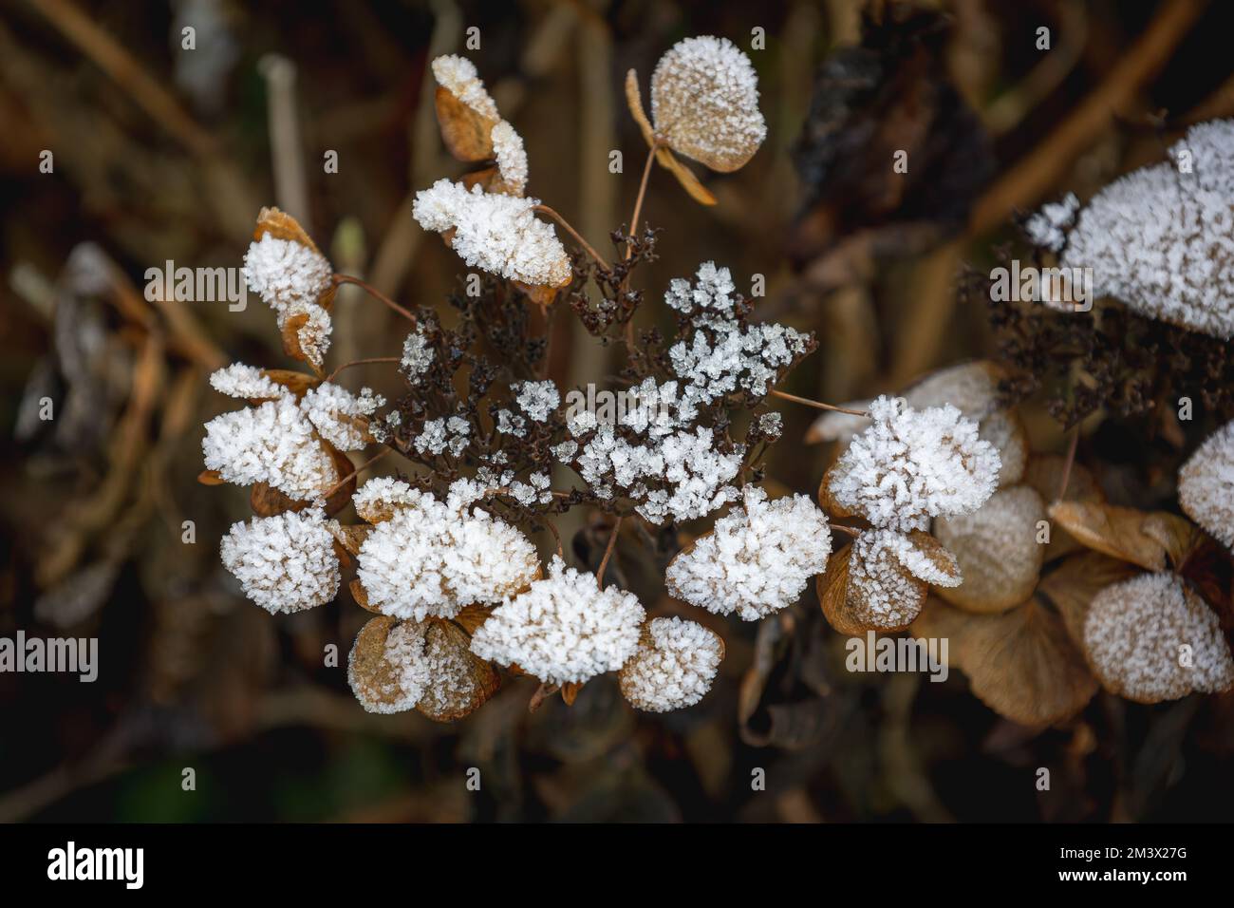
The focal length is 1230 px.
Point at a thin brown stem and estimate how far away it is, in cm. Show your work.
Location: (818, 404)
Edge pixels: (772, 393), (869, 416)
Apparent span = √((869 - 772)² + (416 - 393)²) = 100 px
True span ≈ 1.1 cm
Depth = focal length × true span / apparent span = 1230 × 1.1 / 100 = 13.5 cm
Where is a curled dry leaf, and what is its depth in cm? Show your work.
Location: (1013, 658)
Edge pixels: (922, 612), (1090, 698)
Apparent span = √((1090 - 922)² + (698 - 612)²) = 189 px
True span ≈ 2.2 cm
Depth = focal length × true span / apparent span = 1230 × 2.2 / 189 = 14.3 cm
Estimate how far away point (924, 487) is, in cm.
11.9
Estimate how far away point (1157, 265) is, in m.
0.13
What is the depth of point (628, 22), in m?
0.18
